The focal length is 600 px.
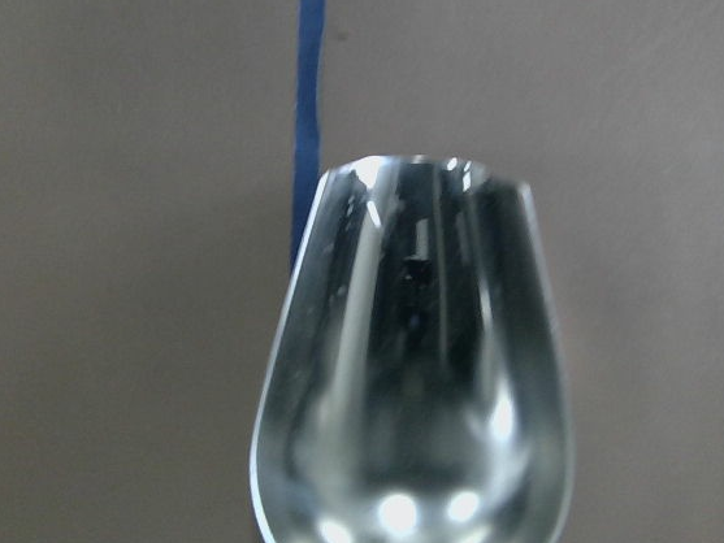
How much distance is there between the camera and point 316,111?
0.229 metres

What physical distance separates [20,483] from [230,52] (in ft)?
0.599

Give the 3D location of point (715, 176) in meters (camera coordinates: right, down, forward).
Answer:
(0.135, -0.037, 0.226)

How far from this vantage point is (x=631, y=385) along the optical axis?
0.228 meters

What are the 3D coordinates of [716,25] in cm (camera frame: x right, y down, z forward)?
(13.6, -9.5, 22.6)

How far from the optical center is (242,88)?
0.229 metres

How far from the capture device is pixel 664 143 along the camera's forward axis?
0.743ft

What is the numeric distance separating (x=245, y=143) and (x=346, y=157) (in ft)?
0.128

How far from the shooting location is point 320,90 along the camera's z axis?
0.229 meters

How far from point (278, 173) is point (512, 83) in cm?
9.6

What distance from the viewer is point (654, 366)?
22.8 cm

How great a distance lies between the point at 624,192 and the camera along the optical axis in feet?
0.745

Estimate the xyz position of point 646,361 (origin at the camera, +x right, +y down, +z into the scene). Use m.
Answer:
(0.108, 0.034, 0.228)

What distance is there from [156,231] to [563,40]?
172 millimetres

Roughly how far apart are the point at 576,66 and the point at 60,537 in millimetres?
265

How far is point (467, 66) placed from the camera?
22.7cm

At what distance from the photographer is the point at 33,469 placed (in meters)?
0.231

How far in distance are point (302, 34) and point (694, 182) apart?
0.527ft
